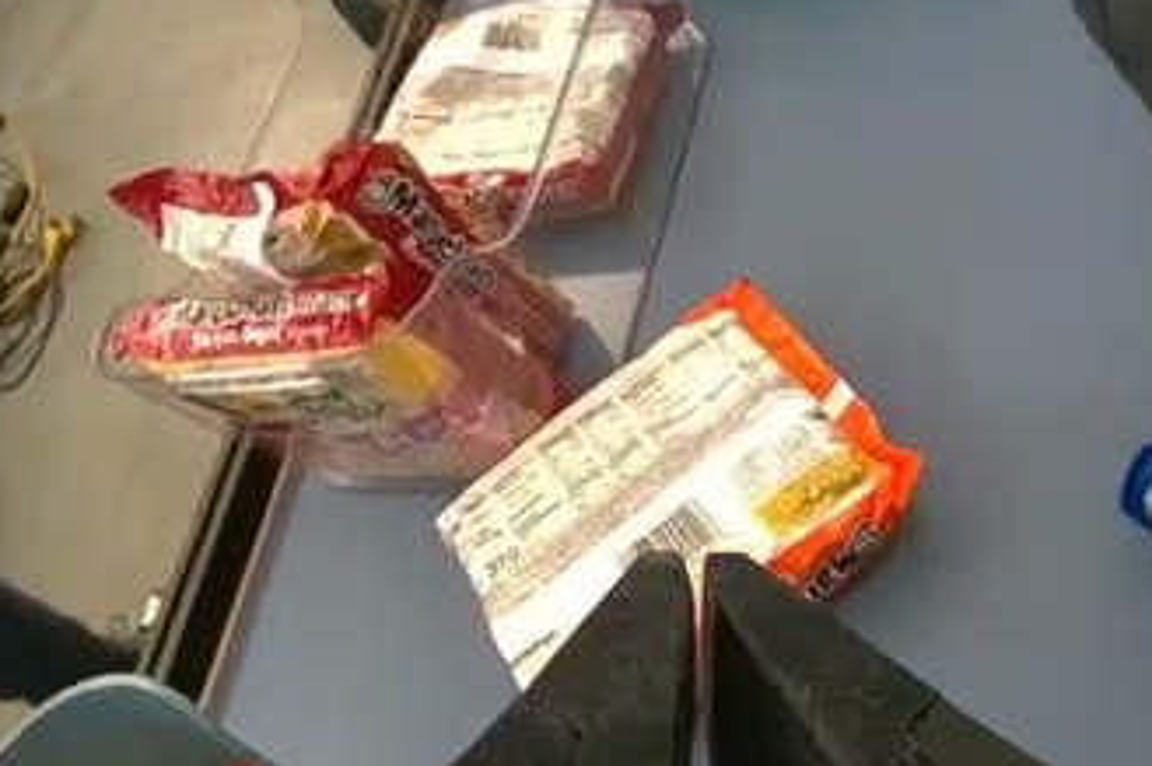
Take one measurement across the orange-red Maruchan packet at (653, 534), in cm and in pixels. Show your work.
Physical span ≈ 12.6 cm
Edges: (504, 649), (849, 385)
Span in pixels = √((849 − 504)² + (649 − 385)²) = 434 px
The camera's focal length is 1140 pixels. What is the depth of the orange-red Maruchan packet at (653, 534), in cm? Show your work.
Depth = focal length × physical span / span in pixels = 1140 × 12.6 / 434 = 33.1 cm
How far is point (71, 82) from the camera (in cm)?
323.3
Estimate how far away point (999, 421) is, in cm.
32.7
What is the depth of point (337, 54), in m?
0.617
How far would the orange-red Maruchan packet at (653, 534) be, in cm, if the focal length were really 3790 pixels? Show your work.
Depth = focal length × physical span / span in pixels = 3790 × 12.6 / 434 = 110.0 cm
